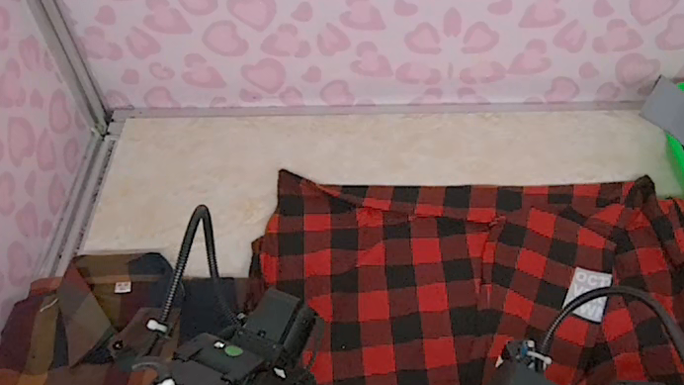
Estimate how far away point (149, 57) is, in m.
1.18
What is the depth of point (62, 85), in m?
1.17
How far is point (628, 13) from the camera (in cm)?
112.9
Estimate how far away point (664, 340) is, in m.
0.94
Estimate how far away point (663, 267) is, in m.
1.02
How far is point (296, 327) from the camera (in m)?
0.73
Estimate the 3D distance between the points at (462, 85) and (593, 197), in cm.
29.1
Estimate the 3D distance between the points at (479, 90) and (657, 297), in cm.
45.5
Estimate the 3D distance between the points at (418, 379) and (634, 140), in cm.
53.1
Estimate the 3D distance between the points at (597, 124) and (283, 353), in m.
0.71
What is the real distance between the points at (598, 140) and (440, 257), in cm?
34.7
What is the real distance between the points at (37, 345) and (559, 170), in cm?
76.9
